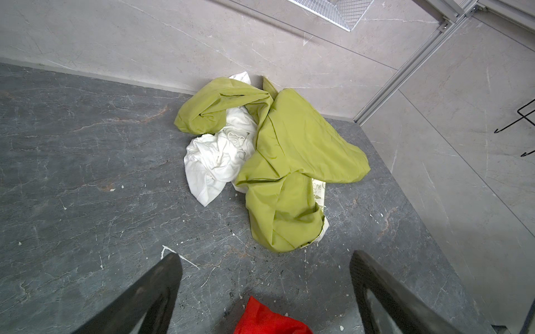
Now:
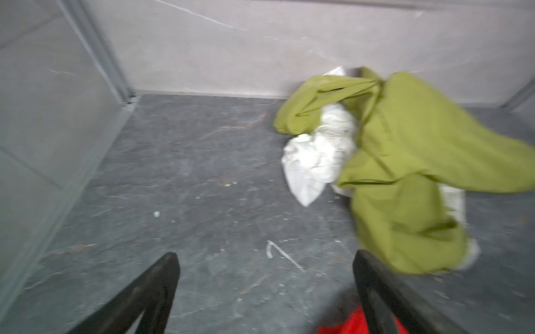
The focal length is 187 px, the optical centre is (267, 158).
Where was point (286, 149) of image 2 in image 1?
[188, 148]
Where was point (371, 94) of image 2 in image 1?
[266, 104]
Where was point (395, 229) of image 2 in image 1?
[276, 218]
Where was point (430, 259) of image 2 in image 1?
[298, 237]
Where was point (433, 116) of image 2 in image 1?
[308, 128]
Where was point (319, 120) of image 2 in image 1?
[224, 121]
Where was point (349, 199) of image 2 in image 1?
[244, 195]
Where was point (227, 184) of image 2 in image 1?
[112, 189]
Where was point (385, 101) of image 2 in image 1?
[275, 112]
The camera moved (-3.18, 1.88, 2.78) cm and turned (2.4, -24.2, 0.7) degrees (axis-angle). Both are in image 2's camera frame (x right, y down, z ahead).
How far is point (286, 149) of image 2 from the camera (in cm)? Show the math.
In image 1: (188, 148)
Lens distortion: small
Without the rotation = (188, 148) rotated by (-2.4, 24.2, -0.7) degrees = (271, 157)
Disparity in x = 271 - 286 = -15 px
Pixels from centre = 271 - 267 = 4 px
Depth = (focal length * move right - pixels from centre * move ahead) / disparity = (187 * (-3.18) - 4 * 2.78) / (-15) = (-594.66 - 11.12) / (-15) = -605.78 / (-15) = 40.4 cm
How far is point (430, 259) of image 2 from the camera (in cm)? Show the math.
In image 1: (298, 237)
Lens distortion: small, but non-square pixels can throw off triangulation
Depth by eye ~ 26.7 cm
